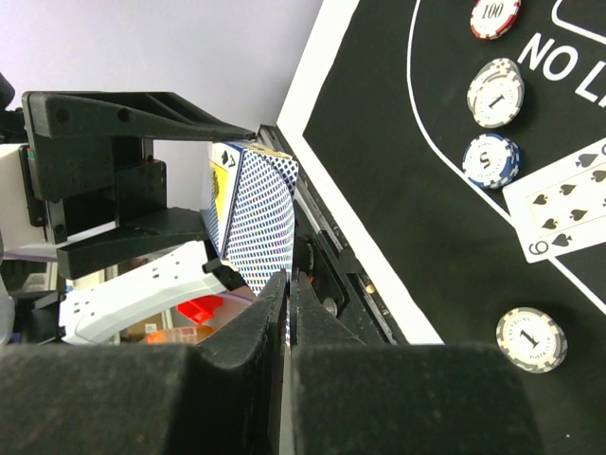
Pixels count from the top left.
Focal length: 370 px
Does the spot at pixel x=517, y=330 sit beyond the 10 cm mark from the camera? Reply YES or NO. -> YES.
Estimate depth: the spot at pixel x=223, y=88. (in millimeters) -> 617 mm.
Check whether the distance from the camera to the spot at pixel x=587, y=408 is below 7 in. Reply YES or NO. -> NO.
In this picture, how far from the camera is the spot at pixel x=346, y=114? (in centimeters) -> 47.5 cm.
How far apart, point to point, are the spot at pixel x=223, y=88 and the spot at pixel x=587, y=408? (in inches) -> 23.9 in.
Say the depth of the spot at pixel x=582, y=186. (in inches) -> 9.6 in.
